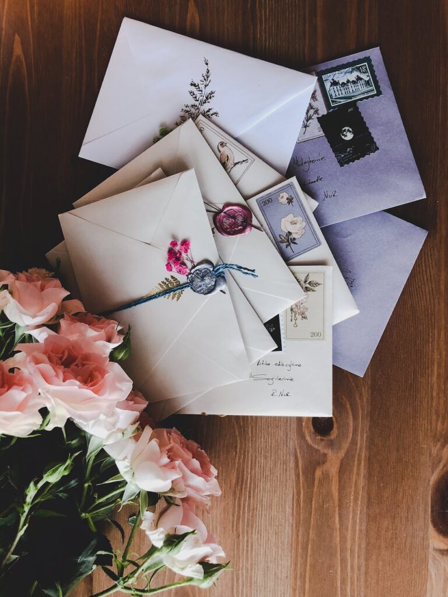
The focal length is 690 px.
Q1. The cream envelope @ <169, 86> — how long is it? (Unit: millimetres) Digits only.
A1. 162

